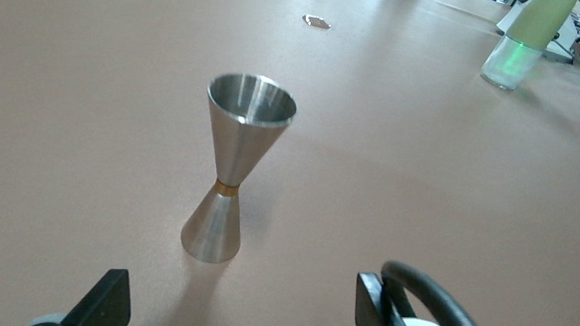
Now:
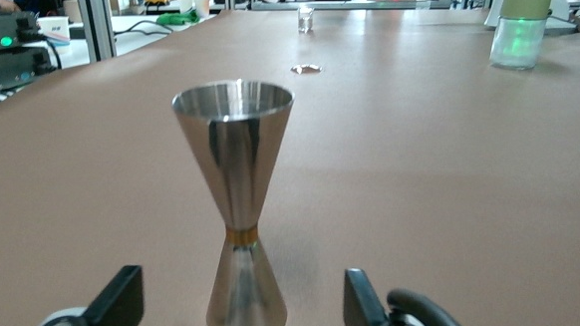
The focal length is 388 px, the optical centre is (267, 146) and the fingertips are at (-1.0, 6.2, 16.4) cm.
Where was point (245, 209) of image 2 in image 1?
[236, 175]
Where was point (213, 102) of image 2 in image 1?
[237, 91]
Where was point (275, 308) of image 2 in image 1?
[233, 242]
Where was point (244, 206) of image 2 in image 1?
[236, 173]
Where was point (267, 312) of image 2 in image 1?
[227, 243]
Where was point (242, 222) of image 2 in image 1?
[231, 181]
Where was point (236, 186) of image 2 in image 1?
[236, 161]
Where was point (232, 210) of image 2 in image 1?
[227, 173]
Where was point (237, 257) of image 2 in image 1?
[218, 202]
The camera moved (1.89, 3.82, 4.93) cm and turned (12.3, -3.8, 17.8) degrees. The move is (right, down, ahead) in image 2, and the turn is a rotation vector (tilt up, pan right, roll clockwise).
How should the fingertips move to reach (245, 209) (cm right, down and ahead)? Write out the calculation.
Same point in image 1: (236, 175)
Lens distortion: small
Without the rotation = (236, 175) rotated by (-12.3, 3.8, -17.8) degrees = (285, 264)
Shift in y = 264 - 209 = 55 px
Pixels from centre = 264 - 146 = 118 px
Depth = (focal length * move down - pixels from centre * move ahead) / shift = (388 * 3.82 - 118 * 4.93) / 55 = (1482.16 - 581.74) / 55 = 900.42 / 55 = 16.4 cm
Right of the camera = (x - centre x) * depth / focal length = (245 - 267) * 16.4 / 388 = -0.9 cm
Down from the camera = (y - centre y) * depth / focal length = (209 - 146) * 16.4 / 388 = 2.7 cm
Offset = (right, down, depth) - fingertips = (-0.9, 2.7, 16.4) - (-1.0, 6.2, 16.4) = (0.1, -3.5, 0.0) cm
If I closed now, would that point be between the fingertips? no
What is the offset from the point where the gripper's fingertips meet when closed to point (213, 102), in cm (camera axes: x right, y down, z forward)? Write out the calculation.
Same point in image 1: (237, 91)
Lens distortion: small
Without the rotation = (237, 91) rotated by (-12.3, 3.8, -17.8) degrees = (260, 181)
Shift in y = 181 - 102 = 79 px
Pixels from centre = 181 - 146 = 35 px
Depth = (focal length * move down - pixels from centre * move ahead) / shift = (388 * 3.82 - 35 * 4.93) / 79 = (1482.16 - 172.55) / 79 = 1309.61 / 79 = 16.6 cm
Right of the camera = (x - centre x) * depth / focal length = (213 - 267) * 16.6 / 388 = -2.3 cm
Down from the camera = (y - centre y) * depth / focal length = (102 - 146) * 16.6 / 388 = -1.9 cm
Offset = (right, down, depth) - fingertips = (-2.3, -1.9, 16.6) - (-1.0, 6.2, 16.4) = (-1.3, -8.1, 0.2) cm
If I closed now, would that point be between the fingertips? no
